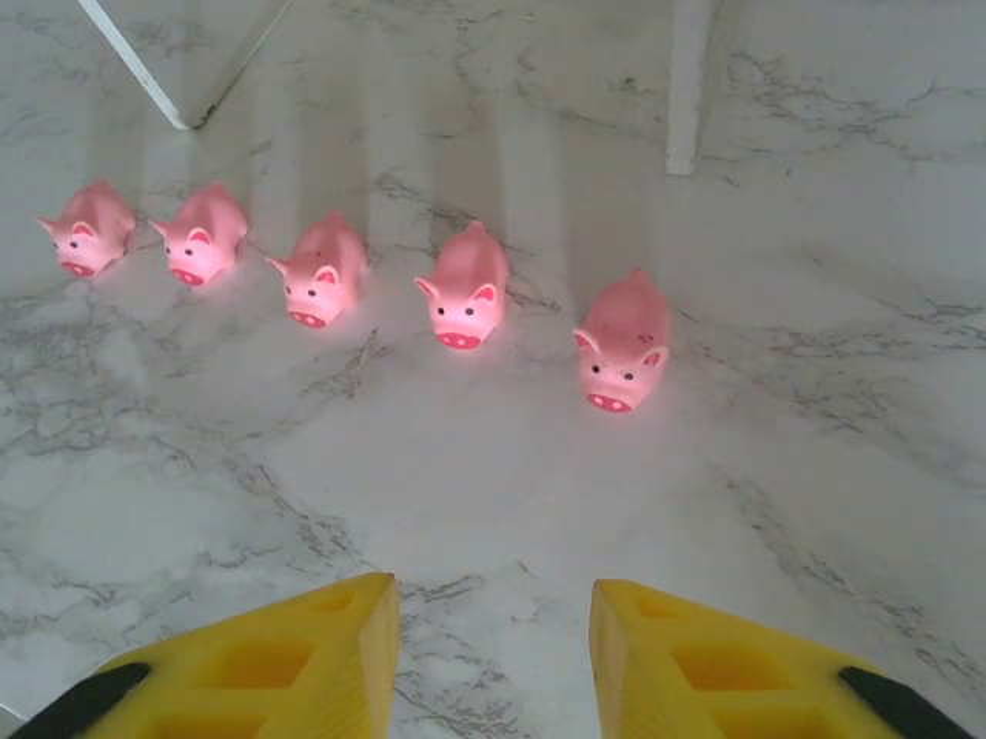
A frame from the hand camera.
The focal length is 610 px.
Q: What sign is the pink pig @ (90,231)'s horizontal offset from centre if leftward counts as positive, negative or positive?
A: Positive
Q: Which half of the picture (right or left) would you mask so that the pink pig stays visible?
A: Right
